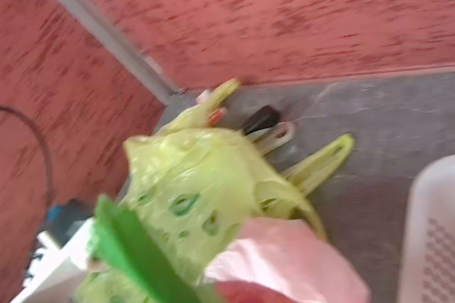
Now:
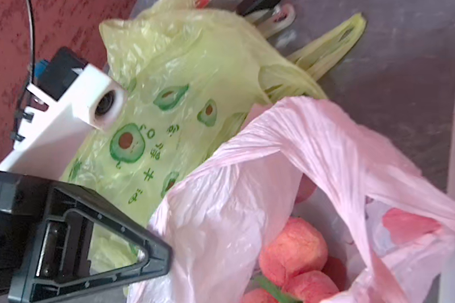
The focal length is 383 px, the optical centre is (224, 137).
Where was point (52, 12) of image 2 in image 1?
[91, 124]
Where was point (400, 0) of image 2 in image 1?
[383, 122]
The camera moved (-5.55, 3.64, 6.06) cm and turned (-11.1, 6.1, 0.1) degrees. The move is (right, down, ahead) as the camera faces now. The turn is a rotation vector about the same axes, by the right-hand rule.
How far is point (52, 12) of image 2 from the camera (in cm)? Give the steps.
Same point in image 1: (91, 124)
Lens distortion: small, but non-square pixels can throw off triangulation
Depth by eye ~ 72.7 cm
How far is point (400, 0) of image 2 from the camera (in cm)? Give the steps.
Same point in image 1: (383, 122)
Lens distortion: small, but non-square pixels can throw off triangulation
Depth by eye ~ 47.8 cm
